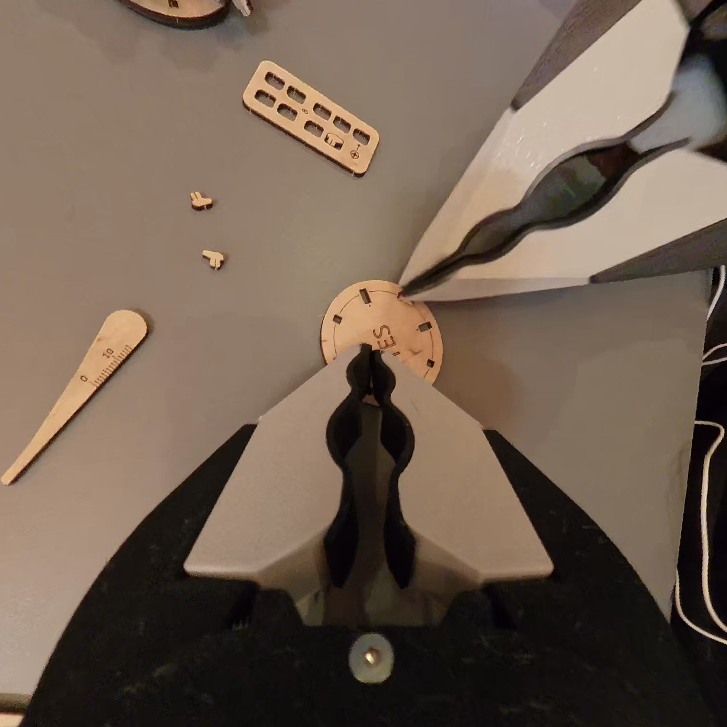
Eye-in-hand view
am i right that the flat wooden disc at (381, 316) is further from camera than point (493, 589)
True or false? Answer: true
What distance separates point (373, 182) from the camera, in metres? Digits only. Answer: 0.176
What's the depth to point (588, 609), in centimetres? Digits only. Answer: 5.5
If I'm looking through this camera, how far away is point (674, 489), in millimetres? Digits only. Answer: 197
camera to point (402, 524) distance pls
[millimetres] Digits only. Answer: 70
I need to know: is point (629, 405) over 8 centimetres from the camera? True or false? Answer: true
